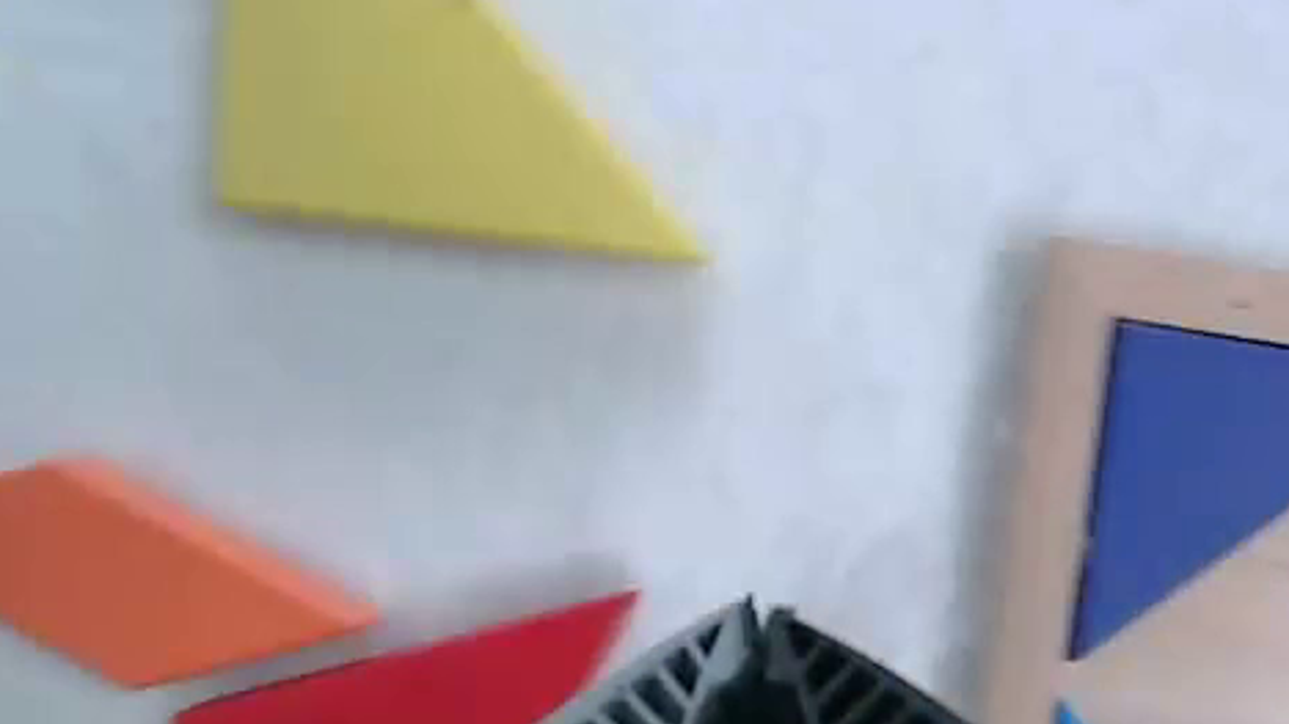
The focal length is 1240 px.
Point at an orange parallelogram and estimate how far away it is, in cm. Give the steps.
Position in the image: (130, 573)
Endpoints: (100, 674), (186, 504)
Span in the image = √((186 - 100)² + (674 - 504)²) = 191 px
Physical span ≈ 2.6 cm
Depth = focal length × physical span / span in the image = 1240 × 2.6 / 191 = 16.9 cm
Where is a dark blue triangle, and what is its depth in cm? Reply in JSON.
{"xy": [1218, 444], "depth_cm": 17.3}
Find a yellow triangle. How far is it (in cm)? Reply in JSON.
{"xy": [389, 72], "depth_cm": 17.7}
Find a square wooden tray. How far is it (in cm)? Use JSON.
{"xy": [1053, 474], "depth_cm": 17.5}
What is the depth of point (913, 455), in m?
0.18
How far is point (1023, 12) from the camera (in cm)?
18.1
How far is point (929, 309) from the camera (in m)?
0.18
